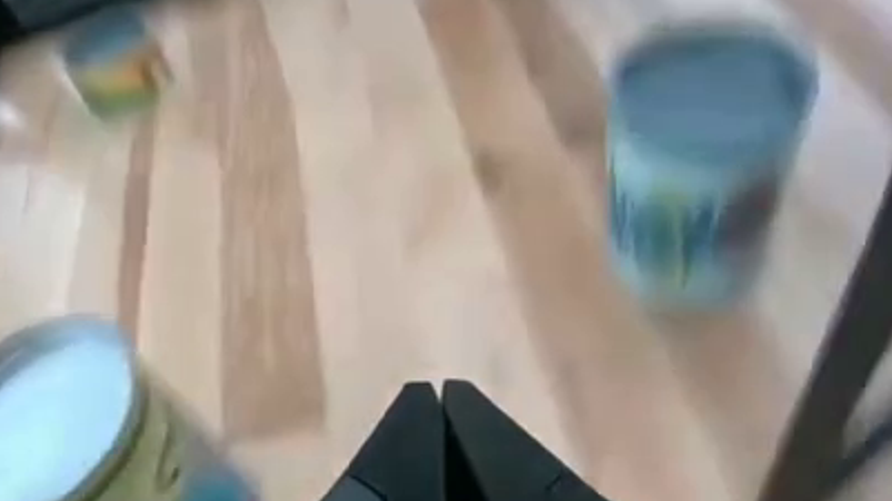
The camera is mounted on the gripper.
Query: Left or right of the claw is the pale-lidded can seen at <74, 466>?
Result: left
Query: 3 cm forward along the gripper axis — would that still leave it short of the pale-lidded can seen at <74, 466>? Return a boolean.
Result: true
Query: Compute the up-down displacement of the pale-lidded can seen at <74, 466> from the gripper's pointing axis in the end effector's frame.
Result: down: 5.3 cm
